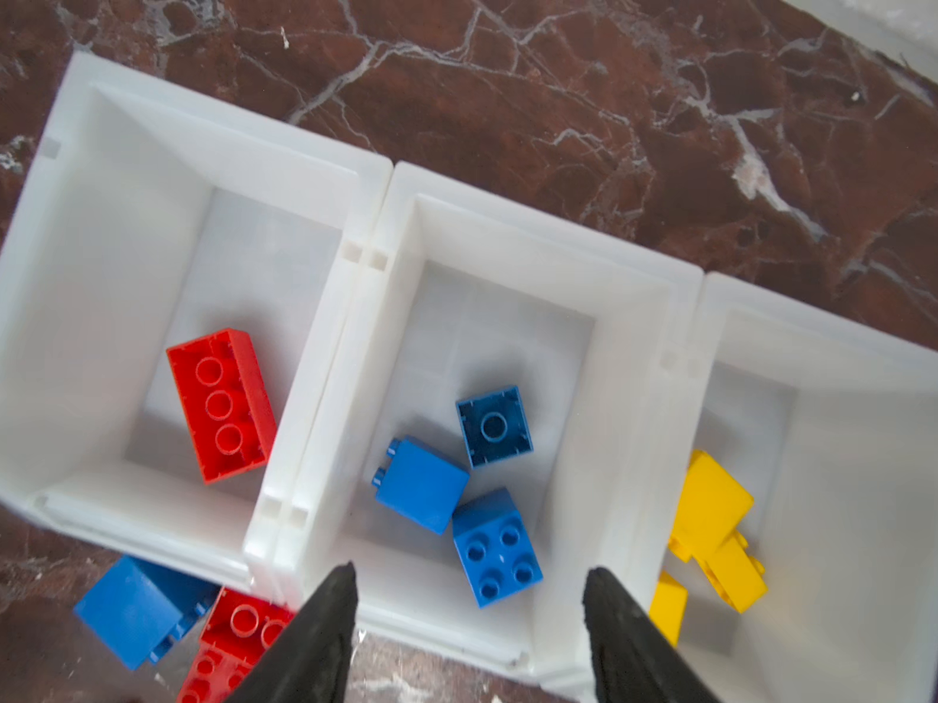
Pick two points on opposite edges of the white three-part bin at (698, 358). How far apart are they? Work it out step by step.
Physical size: about 18.0 cm
Opposite edges: (405, 642), (550, 216)
Apparent size = sqrt((550 - 405)^2 + (642 - 216)^2) = 450 px
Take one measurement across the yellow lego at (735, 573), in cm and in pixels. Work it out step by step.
Physical size: about 2.5 cm
Opposite edges: (715, 589), (756, 559)
Apparent size = sqrt((756 - 715)^2 + (589 - 559)^2) = 51 px
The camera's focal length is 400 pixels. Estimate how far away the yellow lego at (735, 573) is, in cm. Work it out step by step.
Distance from the camera = focal length * physical size / apparent size = 400 * 2.5 / 51 = 19.6 cm
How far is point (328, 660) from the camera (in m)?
0.076
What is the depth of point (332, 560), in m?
0.184
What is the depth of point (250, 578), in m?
0.171
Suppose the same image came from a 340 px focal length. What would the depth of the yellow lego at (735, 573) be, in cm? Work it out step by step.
Distance from the camera = focal length * physical size / apparent size = 340 * 2.5 / 51 = 16.7 cm
